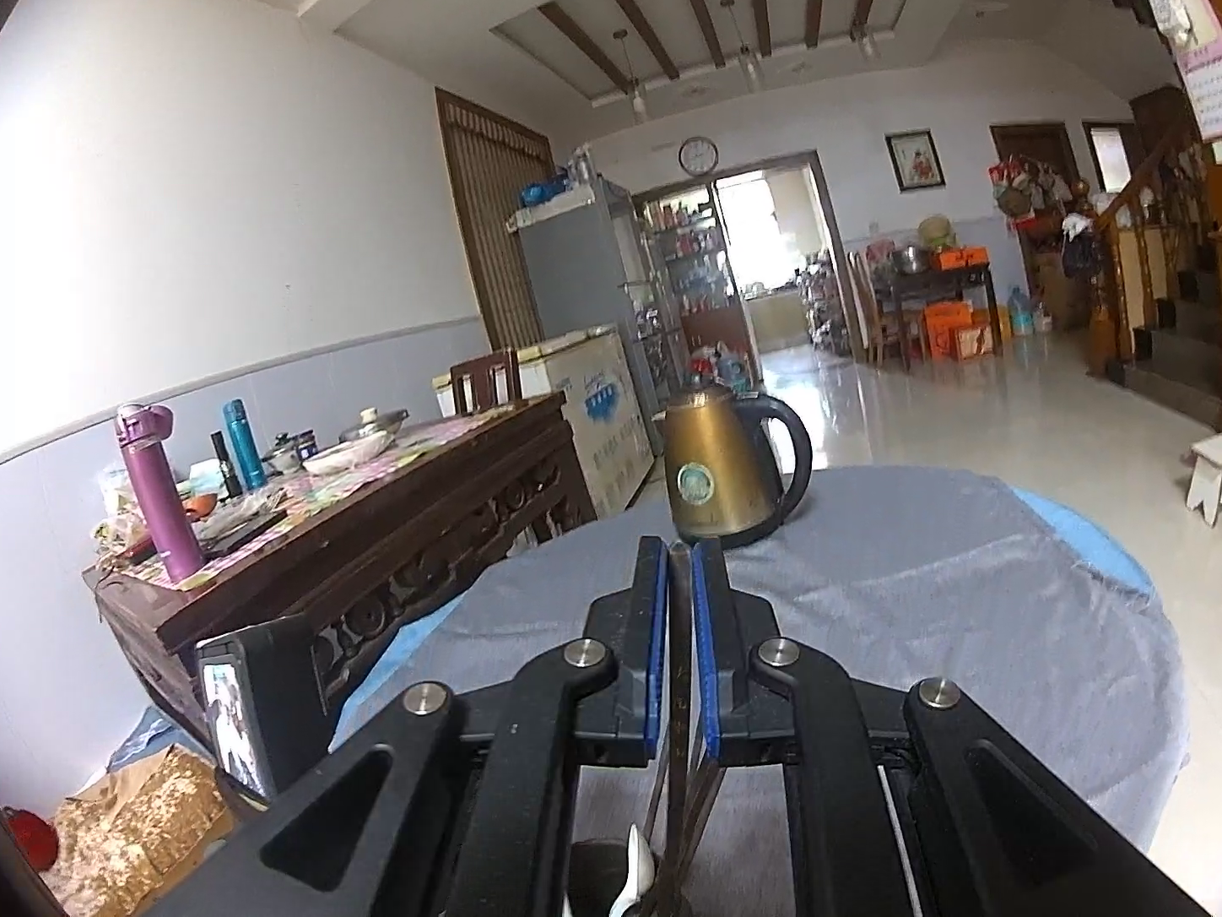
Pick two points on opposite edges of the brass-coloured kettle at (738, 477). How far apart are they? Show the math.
Real size ≈ 19.5 cm
Endpoints: (736, 396), (741, 545)
Size in pixels = √((741 − 736)² + (545 − 396)²) = 149 px
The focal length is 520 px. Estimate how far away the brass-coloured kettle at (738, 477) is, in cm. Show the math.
Depth = focal length × real size ÷ size in pixels = 520 × 19.5 ÷ 149 = 68.1 cm
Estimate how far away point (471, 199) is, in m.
2.70
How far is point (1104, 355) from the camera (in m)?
2.34
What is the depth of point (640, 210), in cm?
465.7
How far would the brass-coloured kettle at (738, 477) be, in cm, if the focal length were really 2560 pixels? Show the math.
Depth = focal length × real size ÷ size in pixels = 2560 × 19.5 ÷ 149 = 335.0 cm
